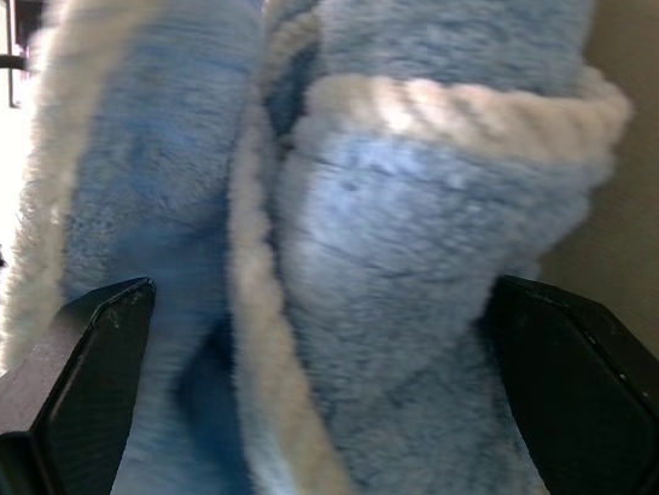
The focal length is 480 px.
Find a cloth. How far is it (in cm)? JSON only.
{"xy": [325, 149], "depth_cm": 7.7}
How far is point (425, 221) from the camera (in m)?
0.074
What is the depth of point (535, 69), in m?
0.072
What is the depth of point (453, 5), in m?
0.072
